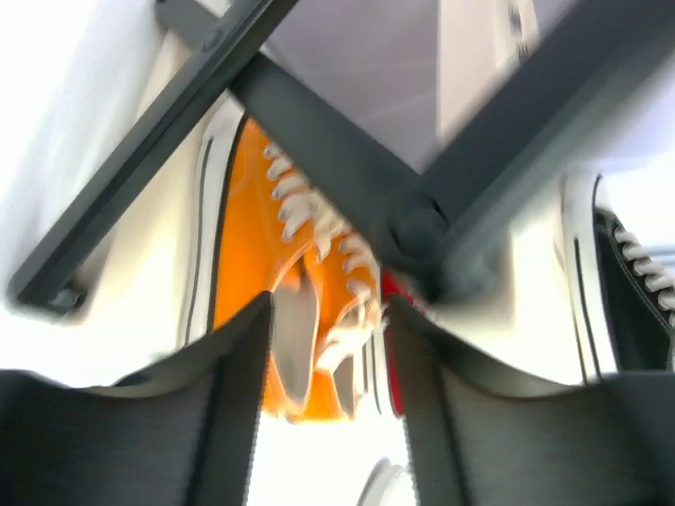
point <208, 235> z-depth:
26.3 cm
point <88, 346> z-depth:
23.4 cm
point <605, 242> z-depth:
35.8 cm
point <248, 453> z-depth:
11.2 cm
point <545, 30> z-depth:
9.1 cm
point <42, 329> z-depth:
21.7 cm
